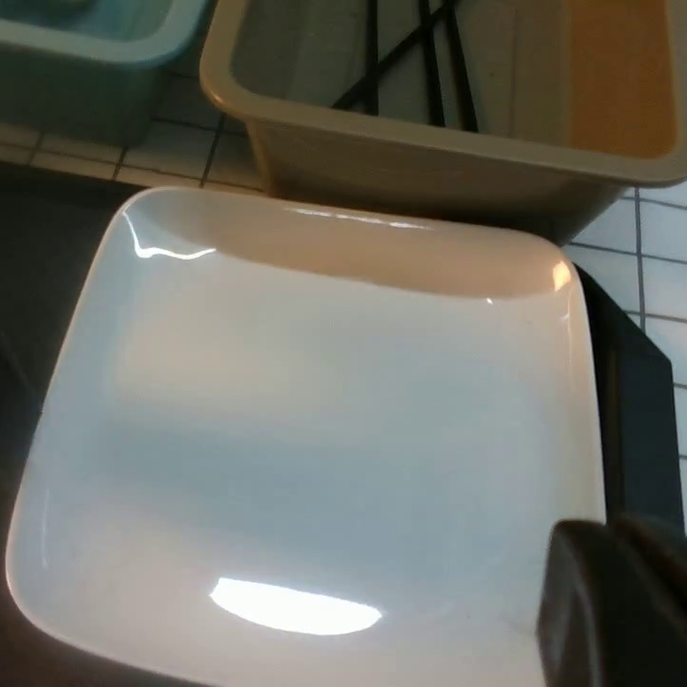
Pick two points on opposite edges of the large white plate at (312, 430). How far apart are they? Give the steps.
Physical size ≈ 24.3 cm
Edges: (42, 414), (602, 491)
Size in the image = √((602 - 42)² + (491 - 414)²) = 565 px
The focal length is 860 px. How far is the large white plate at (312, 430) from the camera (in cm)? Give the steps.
Distance from the camera = focal length · physical size / size in the image = 860 · 24.3 / 565 = 37.0 cm
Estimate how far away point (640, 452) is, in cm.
37.5
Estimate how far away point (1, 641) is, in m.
0.33
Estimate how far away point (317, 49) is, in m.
0.53
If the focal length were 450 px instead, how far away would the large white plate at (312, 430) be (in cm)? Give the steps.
Distance from the camera = focal length · physical size / size in the image = 450 · 24.3 / 565 = 19.4 cm
